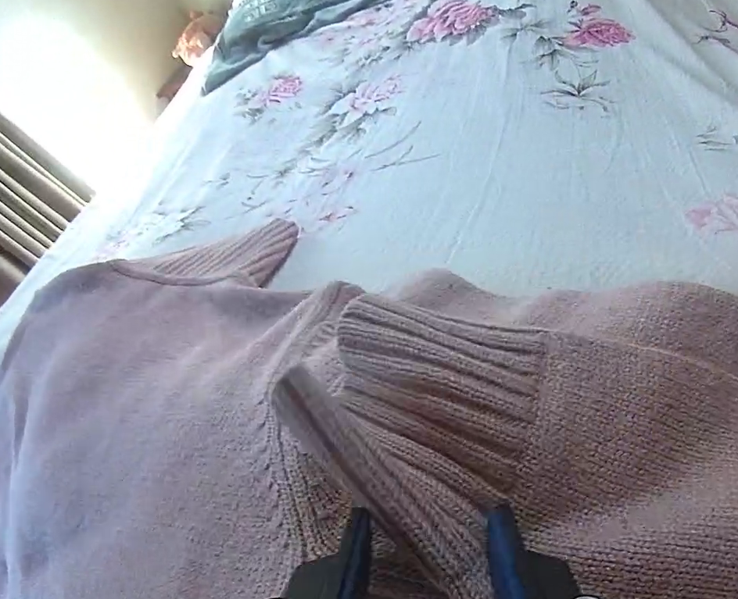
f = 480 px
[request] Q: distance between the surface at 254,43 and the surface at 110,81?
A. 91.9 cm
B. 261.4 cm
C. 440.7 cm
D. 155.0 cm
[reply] A. 91.9 cm
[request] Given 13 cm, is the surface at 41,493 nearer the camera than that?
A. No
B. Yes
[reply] A. No
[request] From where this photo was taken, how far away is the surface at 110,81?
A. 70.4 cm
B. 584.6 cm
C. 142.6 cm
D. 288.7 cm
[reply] C. 142.6 cm
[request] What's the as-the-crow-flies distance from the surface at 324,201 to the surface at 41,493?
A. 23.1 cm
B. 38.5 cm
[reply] B. 38.5 cm
